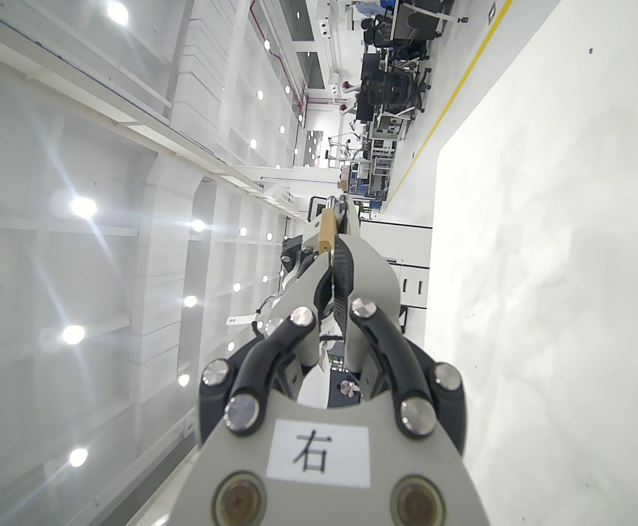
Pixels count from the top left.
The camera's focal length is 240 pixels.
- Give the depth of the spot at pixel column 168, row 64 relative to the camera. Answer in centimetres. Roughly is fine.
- I'd estimate 382 centimetres.
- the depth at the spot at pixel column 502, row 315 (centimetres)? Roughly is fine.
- Approximately 30 centimetres.
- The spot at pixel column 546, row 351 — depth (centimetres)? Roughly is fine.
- 22 centimetres or so.
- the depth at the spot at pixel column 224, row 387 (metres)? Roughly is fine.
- Around 0.08 metres.
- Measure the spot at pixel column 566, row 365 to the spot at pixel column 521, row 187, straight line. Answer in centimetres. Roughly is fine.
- I'd say 21 centimetres.
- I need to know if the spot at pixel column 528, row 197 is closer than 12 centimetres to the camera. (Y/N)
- N
